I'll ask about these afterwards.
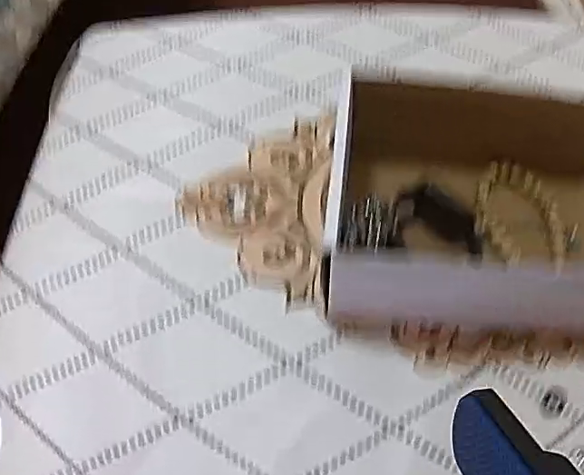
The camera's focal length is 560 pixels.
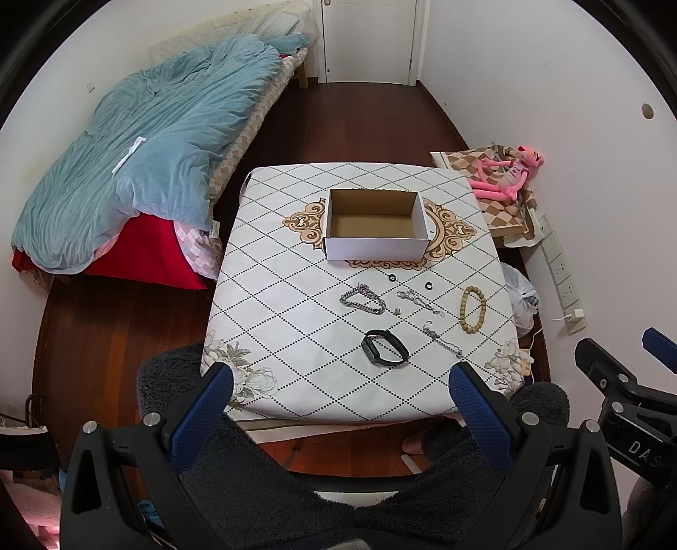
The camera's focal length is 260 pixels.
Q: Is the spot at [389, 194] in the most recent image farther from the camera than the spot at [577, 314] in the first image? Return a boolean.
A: True
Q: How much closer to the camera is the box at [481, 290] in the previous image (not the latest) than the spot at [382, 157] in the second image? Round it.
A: 106 centimeters
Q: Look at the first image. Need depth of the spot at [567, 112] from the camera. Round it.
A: About 30 centimeters
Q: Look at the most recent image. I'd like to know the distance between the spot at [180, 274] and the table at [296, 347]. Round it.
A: About 50 centimeters
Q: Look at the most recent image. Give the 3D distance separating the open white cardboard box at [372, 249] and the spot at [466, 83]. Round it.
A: About 149 centimeters
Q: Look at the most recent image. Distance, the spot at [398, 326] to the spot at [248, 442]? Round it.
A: About 31 centimeters
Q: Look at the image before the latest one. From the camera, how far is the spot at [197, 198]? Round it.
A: About 35 centimeters
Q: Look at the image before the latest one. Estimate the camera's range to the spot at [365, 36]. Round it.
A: About 43 centimeters
